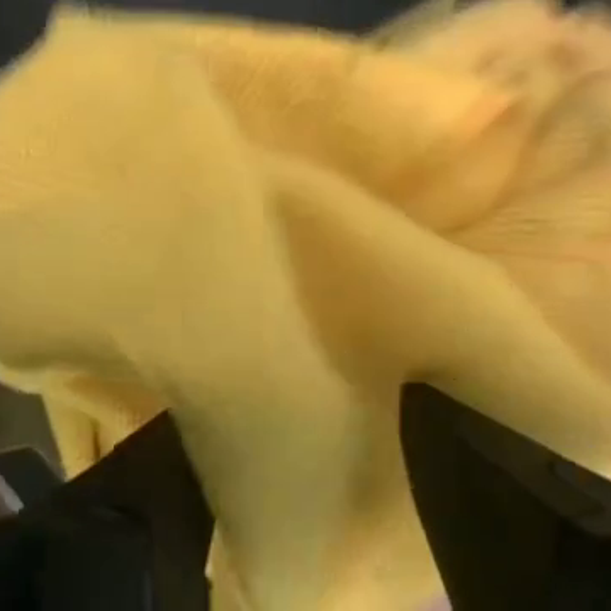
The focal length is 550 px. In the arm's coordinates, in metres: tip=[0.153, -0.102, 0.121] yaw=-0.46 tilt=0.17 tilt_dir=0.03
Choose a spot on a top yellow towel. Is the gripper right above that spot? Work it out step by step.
Top yellow towel: pixel (297, 459)
Where the gripper would land: (320, 402)
Gap right in the image ≈ -0.008 m
Gap up in the image ≈ -0.005 m
Image right, in the arm's axes = (cos(yaw), sin(yaw)) = (cos(-0.46), sin(-0.46)) = (0.896, -0.444)
Image up, in the arm's axes = (-sin(yaw), cos(yaw)) = (0.444, 0.896)
Move = gap right * image right + gap up * image up = -0.008 * (0.896, -0.444) + (-0.005) * (0.444, 0.896) = (-0.009, -0.001) m
New position = tip + move = (0.153, -0.102) + (-0.009, -0.001) = (0.144, -0.103) m
Distance to move = sqrt((-0.009)^2 + (-0.001)^2) = 0.009 m
Lined up (within 0.02 m)? 0.009 < 0.02, so yes
